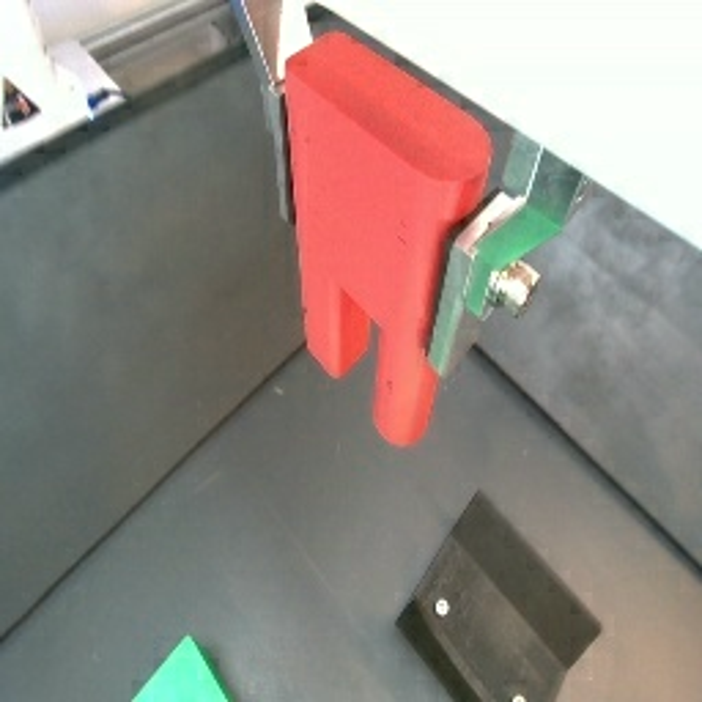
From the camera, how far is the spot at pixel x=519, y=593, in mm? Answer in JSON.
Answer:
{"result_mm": 360}
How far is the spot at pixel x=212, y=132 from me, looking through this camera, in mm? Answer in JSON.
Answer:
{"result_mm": 384}
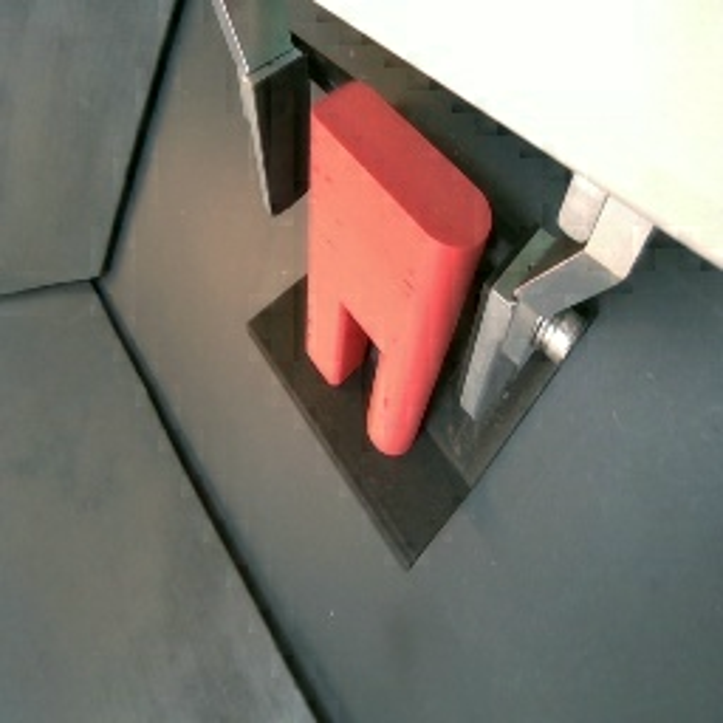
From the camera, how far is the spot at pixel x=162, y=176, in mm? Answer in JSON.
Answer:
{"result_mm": 316}
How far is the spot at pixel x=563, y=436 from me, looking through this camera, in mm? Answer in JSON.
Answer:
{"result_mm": 182}
